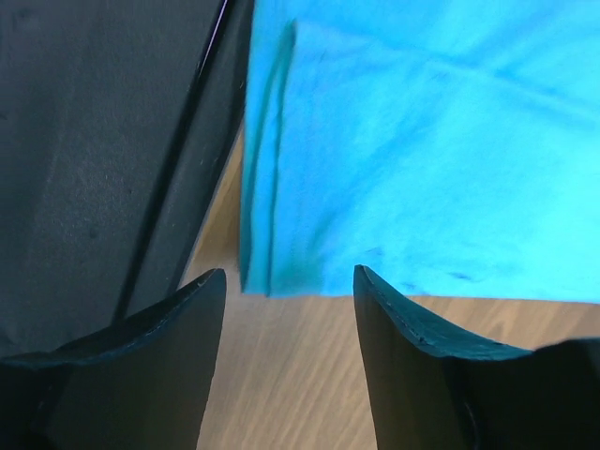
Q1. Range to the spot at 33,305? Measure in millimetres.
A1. 156 millimetres

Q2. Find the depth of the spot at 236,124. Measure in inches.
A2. 6.1 inches

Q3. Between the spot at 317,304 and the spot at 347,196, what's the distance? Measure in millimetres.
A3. 58 millimetres

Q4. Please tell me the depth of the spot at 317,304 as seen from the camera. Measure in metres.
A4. 0.189 metres

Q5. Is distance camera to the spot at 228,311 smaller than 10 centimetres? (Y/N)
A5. N

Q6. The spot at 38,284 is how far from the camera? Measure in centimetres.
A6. 15.4 centimetres

